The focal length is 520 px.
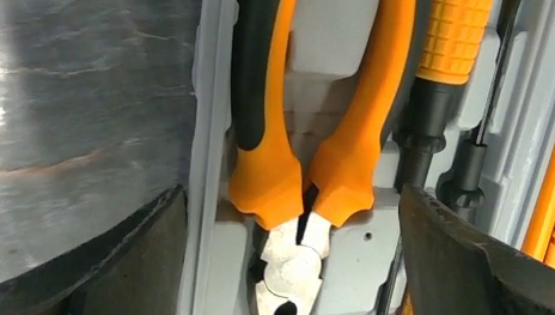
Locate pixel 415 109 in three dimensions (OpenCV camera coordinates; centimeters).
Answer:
(4.5, -1.5, 16.5)

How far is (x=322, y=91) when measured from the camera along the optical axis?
15.8 centimetres

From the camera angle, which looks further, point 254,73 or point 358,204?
point 358,204

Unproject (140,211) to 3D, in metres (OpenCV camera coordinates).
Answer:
(-0.032, 0.012, 0.123)

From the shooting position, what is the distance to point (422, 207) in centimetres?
12.2

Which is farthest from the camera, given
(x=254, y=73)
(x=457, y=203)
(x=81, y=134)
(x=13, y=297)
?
(x=457, y=203)

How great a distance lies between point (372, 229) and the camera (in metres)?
0.177

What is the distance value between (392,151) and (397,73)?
34 mm

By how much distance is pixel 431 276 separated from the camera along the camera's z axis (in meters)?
0.113

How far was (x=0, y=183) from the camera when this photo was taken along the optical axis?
152 mm

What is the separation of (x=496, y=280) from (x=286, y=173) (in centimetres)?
7.5

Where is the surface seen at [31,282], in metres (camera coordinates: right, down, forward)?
(-0.039, 0.020, 0.084)

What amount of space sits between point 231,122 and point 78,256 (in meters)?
0.061

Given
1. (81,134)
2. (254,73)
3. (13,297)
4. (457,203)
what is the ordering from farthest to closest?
1. (457,203)
2. (81,134)
3. (254,73)
4. (13,297)

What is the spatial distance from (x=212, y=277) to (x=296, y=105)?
2.37 inches

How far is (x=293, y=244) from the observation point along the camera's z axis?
16.3cm

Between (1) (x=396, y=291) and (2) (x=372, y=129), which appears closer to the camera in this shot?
(2) (x=372, y=129)

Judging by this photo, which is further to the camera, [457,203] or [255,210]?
[457,203]

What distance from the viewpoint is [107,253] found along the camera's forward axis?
97mm

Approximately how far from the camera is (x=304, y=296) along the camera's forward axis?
0.567ft

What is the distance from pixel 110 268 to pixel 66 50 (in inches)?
3.10

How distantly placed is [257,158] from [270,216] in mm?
19

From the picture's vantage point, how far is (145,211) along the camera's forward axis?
122mm
